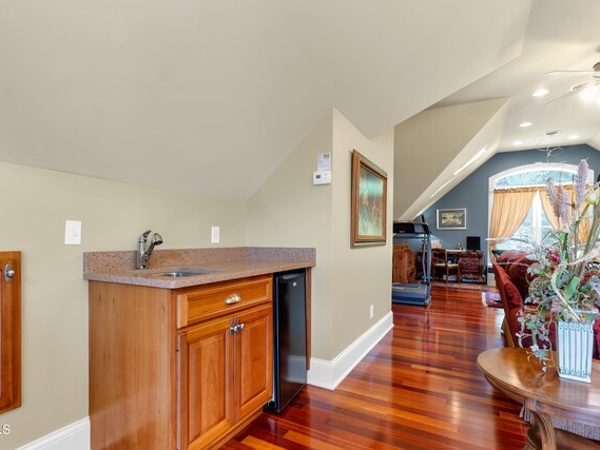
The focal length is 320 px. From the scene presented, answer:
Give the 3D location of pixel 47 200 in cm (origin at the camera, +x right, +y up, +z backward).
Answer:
(-116, 11, -145)

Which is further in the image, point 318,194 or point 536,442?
point 318,194

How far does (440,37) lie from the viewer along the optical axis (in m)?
2.05

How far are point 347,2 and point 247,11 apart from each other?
51 centimetres

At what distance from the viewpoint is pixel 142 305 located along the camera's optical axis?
138 cm

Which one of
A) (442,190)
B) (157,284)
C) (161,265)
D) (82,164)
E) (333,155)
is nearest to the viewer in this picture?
(157,284)

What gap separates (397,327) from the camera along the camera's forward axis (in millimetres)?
3877

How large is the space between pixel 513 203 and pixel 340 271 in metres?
6.92

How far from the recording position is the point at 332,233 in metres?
2.32

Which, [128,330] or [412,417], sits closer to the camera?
[128,330]

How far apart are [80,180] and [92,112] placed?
0.37 m

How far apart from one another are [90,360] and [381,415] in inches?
65.3

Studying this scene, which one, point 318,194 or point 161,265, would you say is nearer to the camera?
point 161,265

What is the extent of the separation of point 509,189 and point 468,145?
381cm

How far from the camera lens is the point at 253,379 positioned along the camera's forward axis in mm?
1780

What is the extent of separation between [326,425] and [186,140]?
1.82m

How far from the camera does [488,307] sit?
4.95m

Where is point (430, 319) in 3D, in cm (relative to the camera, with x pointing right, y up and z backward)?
(169, -123, -422)

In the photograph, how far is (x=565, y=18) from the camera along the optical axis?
103 inches

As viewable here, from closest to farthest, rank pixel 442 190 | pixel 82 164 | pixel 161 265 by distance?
pixel 82 164, pixel 161 265, pixel 442 190

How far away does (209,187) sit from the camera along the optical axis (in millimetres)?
2246

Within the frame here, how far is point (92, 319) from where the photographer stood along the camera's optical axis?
5.21 ft

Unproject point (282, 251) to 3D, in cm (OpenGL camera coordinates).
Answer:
(-14, -20, -250)
